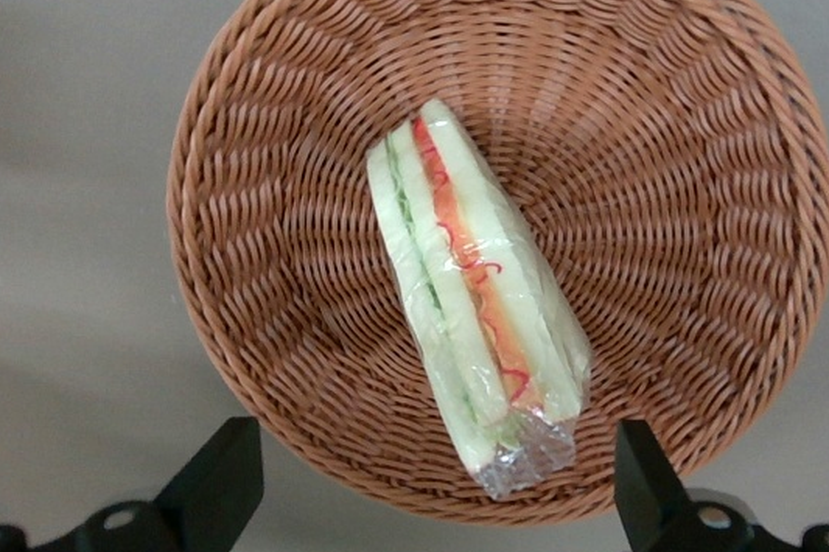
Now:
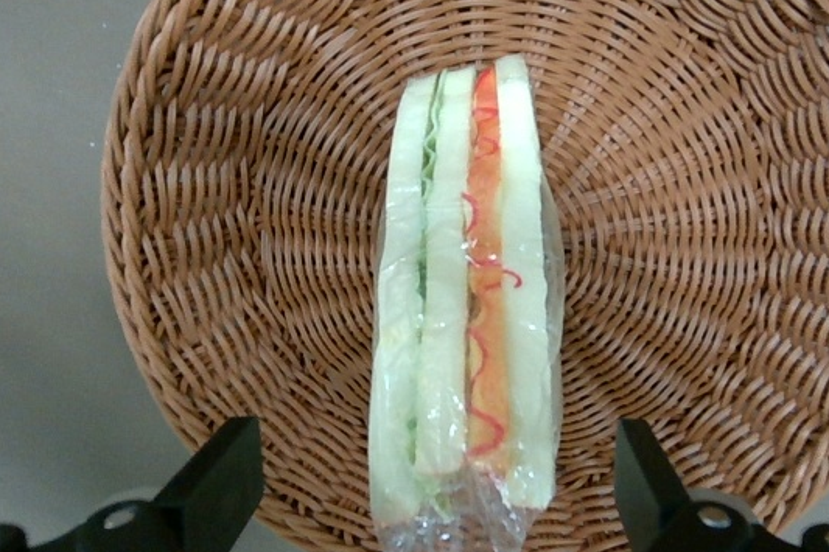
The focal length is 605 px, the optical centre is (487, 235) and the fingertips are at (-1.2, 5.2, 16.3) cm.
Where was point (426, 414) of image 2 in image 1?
[470, 387]
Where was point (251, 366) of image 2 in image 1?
[324, 386]
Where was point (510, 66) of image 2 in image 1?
[435, 110]
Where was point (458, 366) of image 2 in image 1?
[478, 345]
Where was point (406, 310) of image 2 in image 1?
[430, 322]
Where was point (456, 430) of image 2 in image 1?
[490, 389]
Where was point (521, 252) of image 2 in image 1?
[493, 246]
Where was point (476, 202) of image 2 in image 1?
[447, 224]
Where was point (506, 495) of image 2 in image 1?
[545, 417]
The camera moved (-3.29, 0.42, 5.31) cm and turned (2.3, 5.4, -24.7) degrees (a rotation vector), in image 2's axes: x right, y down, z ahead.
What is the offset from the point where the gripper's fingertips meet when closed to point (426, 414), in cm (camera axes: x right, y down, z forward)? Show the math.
Same point in image 1: (470, 387)
Lens distortion: small
Corrected for the turn = (470, 387) rotated by (-2.3, -5.4, 24.7) degrees = (345, 381)
Parallax in x = 345 - 426 = -81 px
Pixels from centre = 345 - 487 = -142 px
Depth = (focal length * move right - pixels from centre * move ahead) / parallax = (605 * (-3.29) - (-142) * 5.31) / (-81) = (-1990.45 - (-754.02)) / (-81) = -1236.43 / (-81) = 15.3 cm
Right of the camera = (x - centre x) * depth / focal length = (426 - 487) * 15.3 / 605 = -1.5 cm
Down from the camera = (y - centre y) * depth / focal length = (414 - 235) * 15.3 / 605 = 4.5 cm
From the fingertips = (right, down, depth) - fingertips = (-1.5, 4.5, 15.3) - (-1.2, 5.2, 16.3) = (-0.3, -0.7, -1.0) cm
Between the fingers? yes
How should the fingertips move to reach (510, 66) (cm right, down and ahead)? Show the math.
Same point in image 1: (435, 110)
Lens distortion: small
Corrected for the turn = (435, 110) rotated by (-2.3, -5.4, 24.7) degrees = (432, 111)
Parallax in x = 432 - 510 = -78 px
Pixels from centre = 432 - 487 = -55 px
Depth = (focal length * move right - pixels from centre * move ahead) / parallax = (605 * (-3.29) - (-55) * 5.31) / (-78) = (-1990.45 - (-292.05)) / (-78) = -1698.4 / (-78) = 21.8 cm
Right of the camera = (x - centre x) * depth / focal length = (510 - 487) * 21.8 / 605 = 0.8 cm
Down from the camera = (y - centre y) * depth / focal length = (66 - 235) * 21.8 / 605 = -6.1 cm
From the fingertips = (right, down, depth) - fingertips = (0.8, -6.1, 21.8) - (-1.2, 5.2, 16.3) = (2.0, -11.3, 5.5) cm
Between the fingers? no
